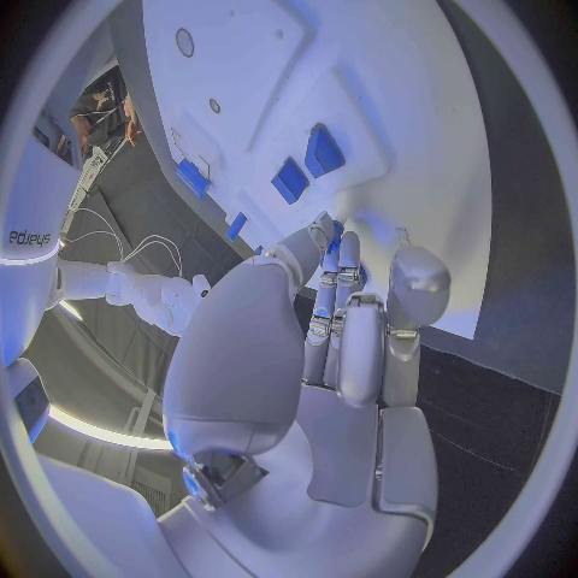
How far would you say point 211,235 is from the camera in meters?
1.244

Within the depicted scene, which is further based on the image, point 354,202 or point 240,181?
point 240,181

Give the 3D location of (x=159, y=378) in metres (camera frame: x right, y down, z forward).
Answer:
(-1.204, 0.646, 1.121)

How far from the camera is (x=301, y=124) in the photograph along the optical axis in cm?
8.1

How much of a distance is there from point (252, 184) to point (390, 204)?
0.152m

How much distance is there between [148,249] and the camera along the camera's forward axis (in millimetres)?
998

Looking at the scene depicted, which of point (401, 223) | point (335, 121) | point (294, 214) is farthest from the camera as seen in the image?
point (294, 214)

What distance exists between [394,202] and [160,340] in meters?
1.712

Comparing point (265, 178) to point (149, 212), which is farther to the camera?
point (149, 212)

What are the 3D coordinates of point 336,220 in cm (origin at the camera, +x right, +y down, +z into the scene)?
(3.9, -4.8, 13.4)

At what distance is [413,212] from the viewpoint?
0.278ft

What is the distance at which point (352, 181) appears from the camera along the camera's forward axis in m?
0.092

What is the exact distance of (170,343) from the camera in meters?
1.244

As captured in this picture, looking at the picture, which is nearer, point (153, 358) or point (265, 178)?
point (265, 178)

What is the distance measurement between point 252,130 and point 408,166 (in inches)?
4.36

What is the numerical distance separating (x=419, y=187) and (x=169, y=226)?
158.2cm

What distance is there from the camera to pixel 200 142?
147mm

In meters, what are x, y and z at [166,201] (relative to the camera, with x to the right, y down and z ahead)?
(-1.077, -0.612, 1.091)

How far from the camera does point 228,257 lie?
1211mm

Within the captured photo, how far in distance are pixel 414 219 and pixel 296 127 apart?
9.1 cm

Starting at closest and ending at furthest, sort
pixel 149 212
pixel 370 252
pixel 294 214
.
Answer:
pixel 370 252
pixel 294 214
pixel 149 212

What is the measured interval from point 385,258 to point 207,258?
1.348m

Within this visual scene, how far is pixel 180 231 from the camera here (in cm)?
119.3
